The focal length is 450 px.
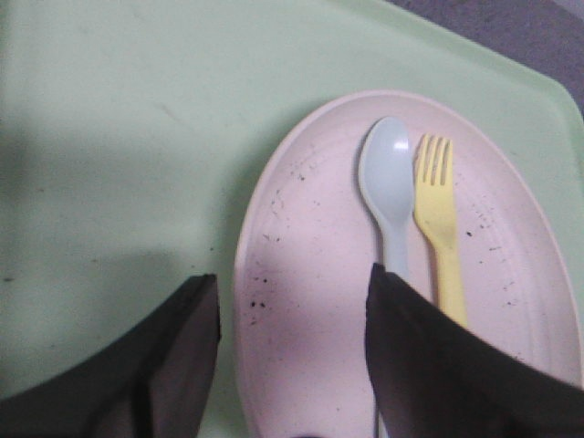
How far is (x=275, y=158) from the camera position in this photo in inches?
6.88

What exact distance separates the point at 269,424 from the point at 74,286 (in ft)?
0.277

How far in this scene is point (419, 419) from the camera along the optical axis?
0.277ft

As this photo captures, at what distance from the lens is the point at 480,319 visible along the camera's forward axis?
23.8 centimetres

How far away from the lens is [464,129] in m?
0.244

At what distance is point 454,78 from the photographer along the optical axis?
28.8 cm

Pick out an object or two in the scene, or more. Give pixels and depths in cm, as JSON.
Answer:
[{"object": "yellow fork", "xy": [440, 219], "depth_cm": 23.2}, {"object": "light-green tray", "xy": [119, 138], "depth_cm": 16.3}, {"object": "pale blue spoon", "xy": [386, 182], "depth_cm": 22.0}, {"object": "cream speckled plate", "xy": [320, 273], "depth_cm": 19.5}]

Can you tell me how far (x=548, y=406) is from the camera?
62 millimetres

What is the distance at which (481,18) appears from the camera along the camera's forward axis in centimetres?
33.5

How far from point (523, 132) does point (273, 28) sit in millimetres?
201

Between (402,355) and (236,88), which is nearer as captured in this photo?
(402,355)

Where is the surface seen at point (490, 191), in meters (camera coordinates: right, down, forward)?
(0.113, -0.004, 0.257)

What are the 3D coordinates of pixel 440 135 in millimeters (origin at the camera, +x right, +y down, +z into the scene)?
(80, -34, 243)

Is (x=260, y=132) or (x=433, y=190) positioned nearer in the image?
(x=260, y=132)

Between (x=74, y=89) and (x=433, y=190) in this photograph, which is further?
(x=433, y=190)

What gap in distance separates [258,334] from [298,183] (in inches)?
2.64

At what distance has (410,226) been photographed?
23.0 centimetres
